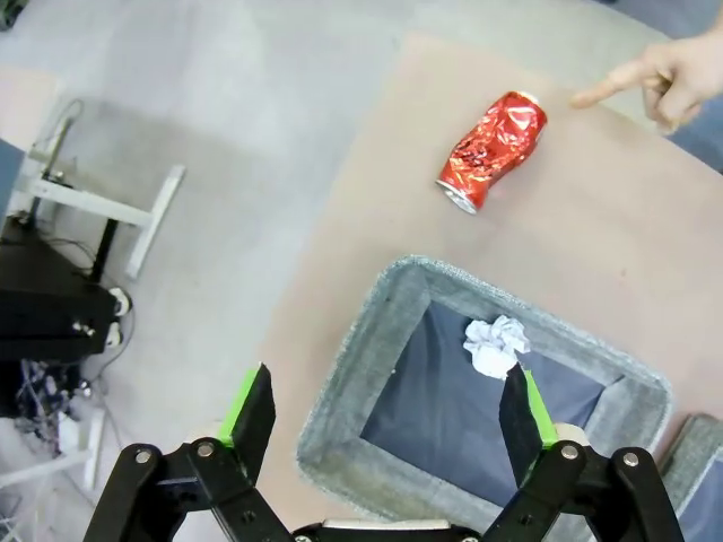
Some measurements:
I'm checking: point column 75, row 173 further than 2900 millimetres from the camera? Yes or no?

No.

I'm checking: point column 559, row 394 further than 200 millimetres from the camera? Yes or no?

Yes.

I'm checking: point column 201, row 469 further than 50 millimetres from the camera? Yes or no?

Yes.

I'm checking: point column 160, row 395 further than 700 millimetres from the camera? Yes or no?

Yes.

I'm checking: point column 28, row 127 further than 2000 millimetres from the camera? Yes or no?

No.

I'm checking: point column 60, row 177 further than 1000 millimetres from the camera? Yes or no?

Yes.

